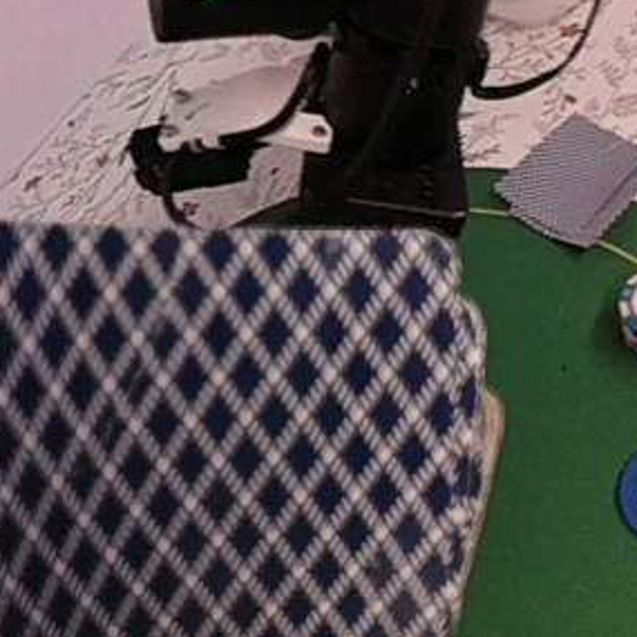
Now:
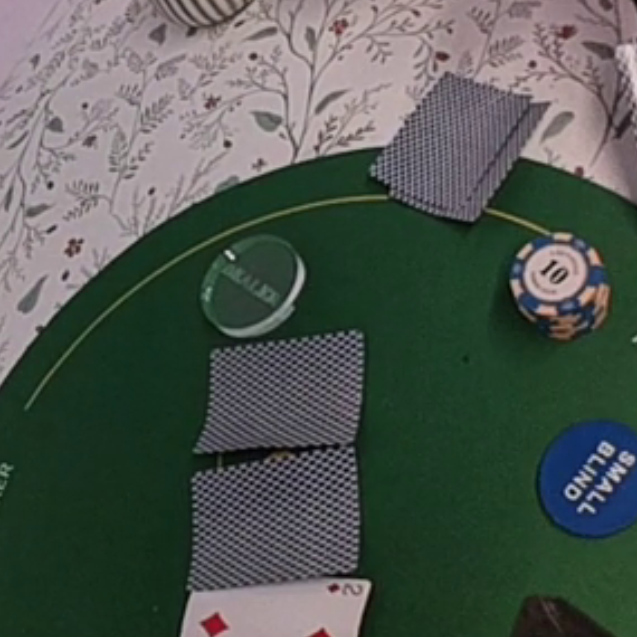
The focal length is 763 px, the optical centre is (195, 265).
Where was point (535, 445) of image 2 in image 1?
[618, 455]
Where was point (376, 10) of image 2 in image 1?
[512, 46]
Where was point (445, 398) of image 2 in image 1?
[541, 401]
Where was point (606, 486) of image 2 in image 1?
out of view
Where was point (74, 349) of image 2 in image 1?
hidden
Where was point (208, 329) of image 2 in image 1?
hidden
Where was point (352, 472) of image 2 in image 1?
hidden
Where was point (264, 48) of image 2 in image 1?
hidden
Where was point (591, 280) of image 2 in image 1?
out of view
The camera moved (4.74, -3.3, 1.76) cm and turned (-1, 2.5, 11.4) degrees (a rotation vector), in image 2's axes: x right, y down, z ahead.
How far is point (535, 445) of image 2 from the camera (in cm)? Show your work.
Match in image 1: (618, 455)
Lens distortion: too large to triangulate
Depth ≈ 29.0 cm
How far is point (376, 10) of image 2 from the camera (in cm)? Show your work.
Match in image 1: (512, 46)
Lens distortion: too large to triangulate
Depth ≈ 49.6 cm
